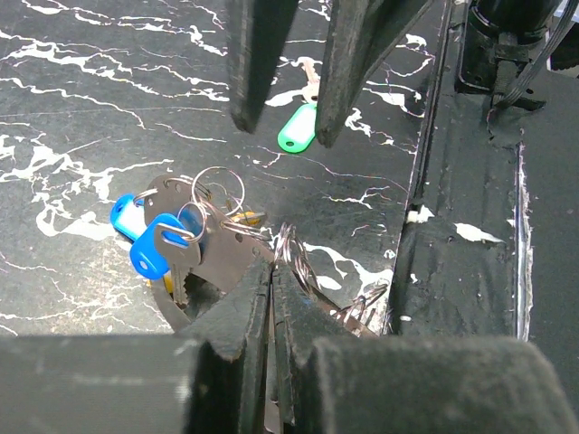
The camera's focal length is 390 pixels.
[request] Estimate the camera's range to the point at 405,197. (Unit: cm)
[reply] About 25.9 centimeters.
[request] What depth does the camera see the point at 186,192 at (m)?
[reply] That's 0.172 meters.
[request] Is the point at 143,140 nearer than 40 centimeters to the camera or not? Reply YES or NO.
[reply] YES
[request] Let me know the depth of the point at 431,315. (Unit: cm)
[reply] It's 22.2 centimeters away.
